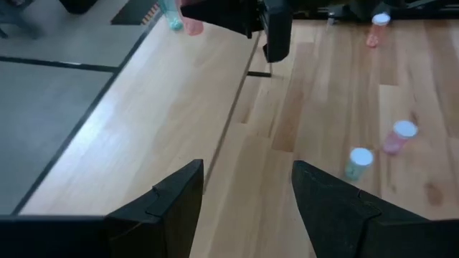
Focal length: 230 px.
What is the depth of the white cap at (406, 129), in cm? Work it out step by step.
Actual span ≈ 2.9 cm
Opposite edges: (394, 129), (417, 129)
Span in the image = 417 - 394 = 23 px
Depth = focal length · actual span / span in the image = 230 · 2.9 / 23 = 29.0 cm
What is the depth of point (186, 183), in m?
0.08
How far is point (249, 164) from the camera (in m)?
0.39
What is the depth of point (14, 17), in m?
2.55
